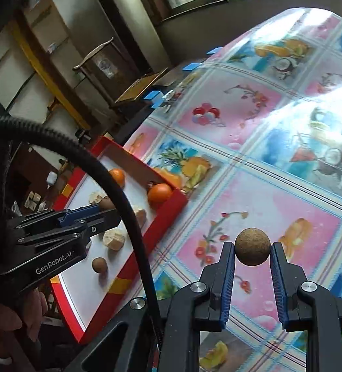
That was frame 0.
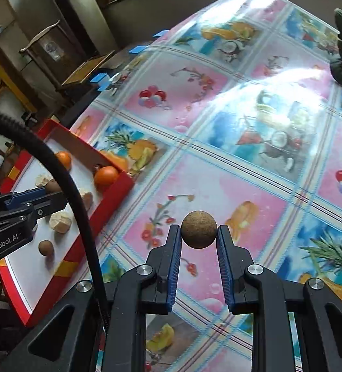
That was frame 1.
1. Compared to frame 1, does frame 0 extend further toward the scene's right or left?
Left.
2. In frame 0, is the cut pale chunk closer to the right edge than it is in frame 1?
Yes.
